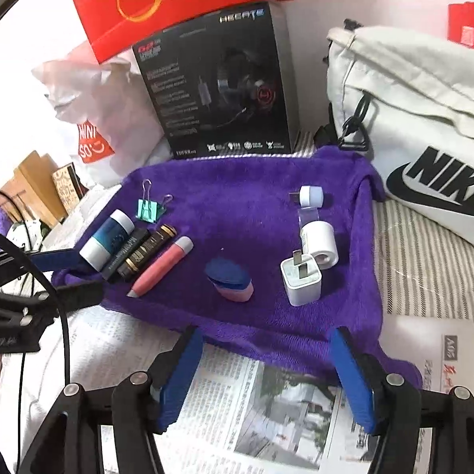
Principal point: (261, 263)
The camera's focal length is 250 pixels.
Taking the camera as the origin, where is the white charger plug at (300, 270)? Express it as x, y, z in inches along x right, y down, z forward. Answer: (0.9, 0.1, 7.0)
